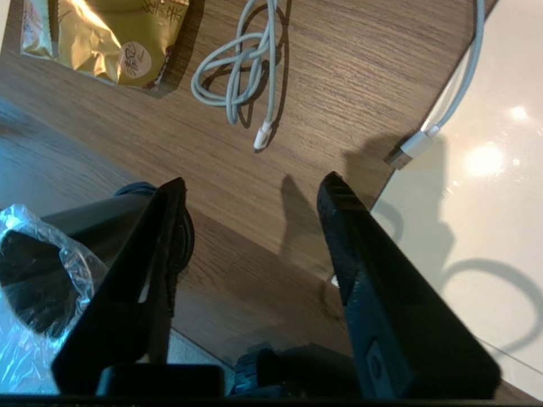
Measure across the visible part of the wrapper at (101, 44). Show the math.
Real size ~ 12.1 cm
Edge pixels: (21, 44), (177, 44)
Size in pixels = 177 - 21 = 156 px
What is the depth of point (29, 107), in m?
0.359
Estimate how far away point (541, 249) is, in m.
0.238
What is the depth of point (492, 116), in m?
0.233
